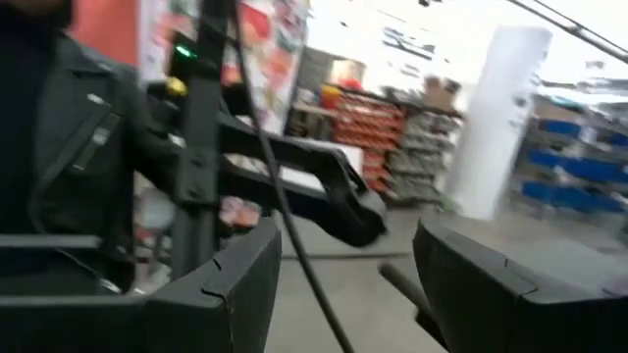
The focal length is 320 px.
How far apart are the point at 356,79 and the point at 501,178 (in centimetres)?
207.6

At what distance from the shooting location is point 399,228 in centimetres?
335.5

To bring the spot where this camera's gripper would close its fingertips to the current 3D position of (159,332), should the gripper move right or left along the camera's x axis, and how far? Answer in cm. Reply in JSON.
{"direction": "left", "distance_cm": 2.9}

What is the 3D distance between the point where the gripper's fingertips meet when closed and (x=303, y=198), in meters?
0.258

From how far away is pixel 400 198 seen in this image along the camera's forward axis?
4.152 meters

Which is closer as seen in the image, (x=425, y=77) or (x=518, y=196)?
(x=425, y=77)

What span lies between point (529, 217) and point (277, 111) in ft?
13.471

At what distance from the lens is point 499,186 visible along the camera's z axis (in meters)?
3.763

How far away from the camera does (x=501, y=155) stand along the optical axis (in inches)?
145.06

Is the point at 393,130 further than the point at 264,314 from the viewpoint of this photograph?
Yes

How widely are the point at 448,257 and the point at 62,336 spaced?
77 mm

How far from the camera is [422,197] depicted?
4.284m

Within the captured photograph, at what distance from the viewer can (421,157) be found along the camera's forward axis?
13.528 ft

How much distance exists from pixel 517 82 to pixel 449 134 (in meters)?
0.920

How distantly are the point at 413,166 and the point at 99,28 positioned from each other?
353.0 centimetres

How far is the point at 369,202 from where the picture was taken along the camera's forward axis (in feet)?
1.230

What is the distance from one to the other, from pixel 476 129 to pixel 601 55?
142.9 cm

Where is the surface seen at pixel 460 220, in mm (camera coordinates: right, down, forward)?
(1776, 505, 3909)

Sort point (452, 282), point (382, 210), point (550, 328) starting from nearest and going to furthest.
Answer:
point (550, 328) < point (452, 282) < point (382, 210)

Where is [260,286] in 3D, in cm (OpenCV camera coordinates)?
(-1.4, 2.7, 7.9)

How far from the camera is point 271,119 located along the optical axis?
1864 mm

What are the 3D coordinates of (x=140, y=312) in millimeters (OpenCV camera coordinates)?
(-20, 15, 35)

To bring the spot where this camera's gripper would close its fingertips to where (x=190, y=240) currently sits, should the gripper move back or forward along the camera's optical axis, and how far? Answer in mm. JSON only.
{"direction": "forward", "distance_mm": 42}

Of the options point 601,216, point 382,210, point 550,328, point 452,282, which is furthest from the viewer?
point 601,216

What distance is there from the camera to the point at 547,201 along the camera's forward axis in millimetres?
3964

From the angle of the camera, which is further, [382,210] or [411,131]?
[411,131]

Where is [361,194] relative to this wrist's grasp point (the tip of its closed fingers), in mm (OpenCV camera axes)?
(43, -1, 272)
